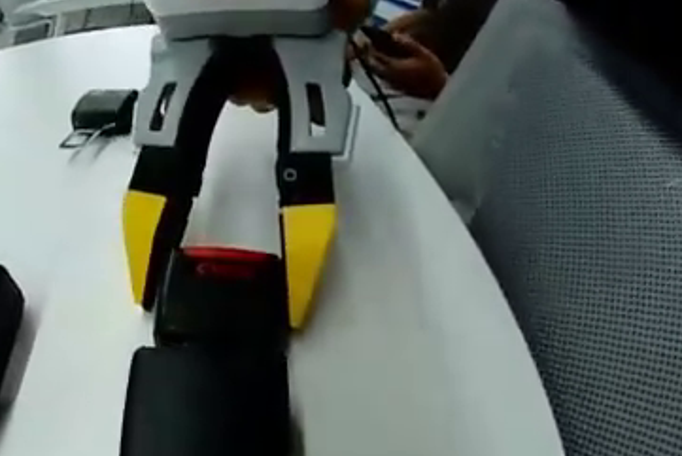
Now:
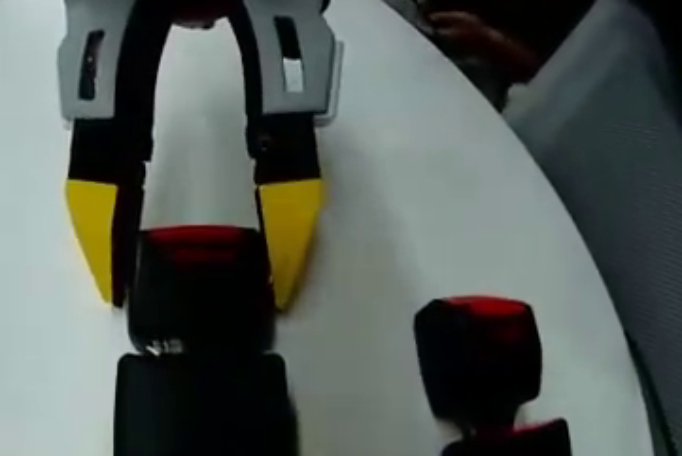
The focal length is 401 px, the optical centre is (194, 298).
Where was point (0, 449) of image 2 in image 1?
out of view
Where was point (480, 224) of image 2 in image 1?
hidden
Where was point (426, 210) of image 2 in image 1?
[251, 202]
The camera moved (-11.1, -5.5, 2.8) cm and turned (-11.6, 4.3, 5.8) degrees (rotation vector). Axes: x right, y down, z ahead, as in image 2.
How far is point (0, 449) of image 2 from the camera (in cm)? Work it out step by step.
Same point in image 1: out of view, so can't triangulate
Estimated depth ≈ 13.2 cm
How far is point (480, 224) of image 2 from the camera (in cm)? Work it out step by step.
Same point in image 1: hidden, so can't triangulate
Estimated depth ≈ 17.5 cm
